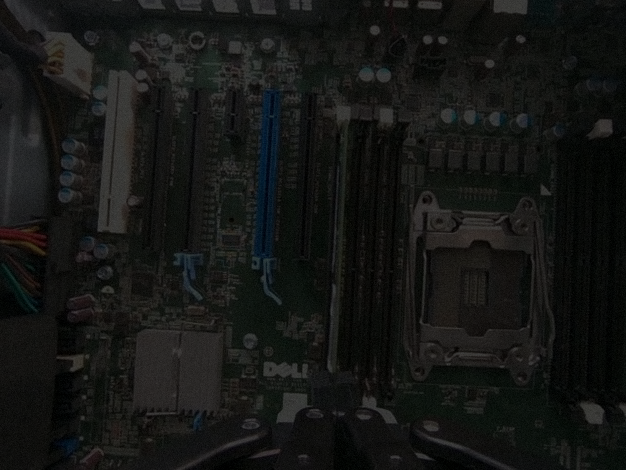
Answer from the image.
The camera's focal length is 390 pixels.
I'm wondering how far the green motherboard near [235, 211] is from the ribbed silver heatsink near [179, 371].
Close to 9.1 centimetres.
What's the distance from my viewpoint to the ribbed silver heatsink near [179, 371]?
Close to 20.3 centimetres.
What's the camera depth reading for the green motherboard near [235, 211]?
Close to 21.6 centimetres.
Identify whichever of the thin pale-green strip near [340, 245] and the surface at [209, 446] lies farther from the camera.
Farther: the thin pale-green strip near [340, 245]
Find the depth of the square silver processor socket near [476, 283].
About 21.2 centimetres from the camera.
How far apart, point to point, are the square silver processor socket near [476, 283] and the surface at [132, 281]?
19.1 centimetres
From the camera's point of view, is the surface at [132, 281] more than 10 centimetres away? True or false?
True.
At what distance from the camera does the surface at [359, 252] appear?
Close to 21.2 centimetres.
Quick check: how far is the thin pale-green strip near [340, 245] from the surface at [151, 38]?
About 16.2 centimetres, straight-line.
